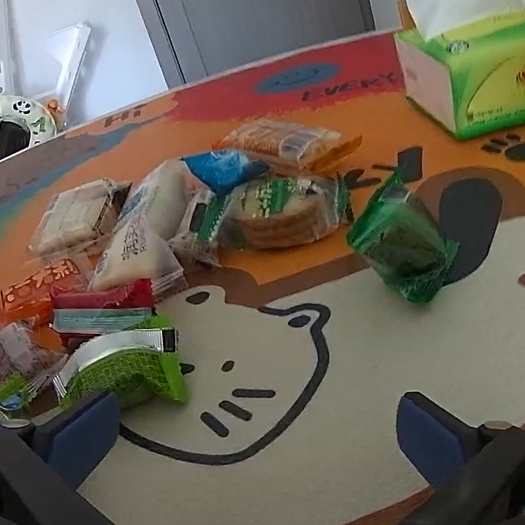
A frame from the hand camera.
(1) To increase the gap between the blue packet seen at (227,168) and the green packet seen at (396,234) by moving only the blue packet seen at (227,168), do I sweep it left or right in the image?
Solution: left
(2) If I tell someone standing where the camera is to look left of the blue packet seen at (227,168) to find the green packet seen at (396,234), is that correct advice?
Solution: no
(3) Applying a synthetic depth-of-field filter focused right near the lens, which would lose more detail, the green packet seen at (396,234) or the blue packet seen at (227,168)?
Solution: the blue packet
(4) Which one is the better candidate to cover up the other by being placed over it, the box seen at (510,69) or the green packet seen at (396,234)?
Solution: the box
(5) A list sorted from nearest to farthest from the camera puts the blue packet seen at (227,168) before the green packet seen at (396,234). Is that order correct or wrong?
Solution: wrong
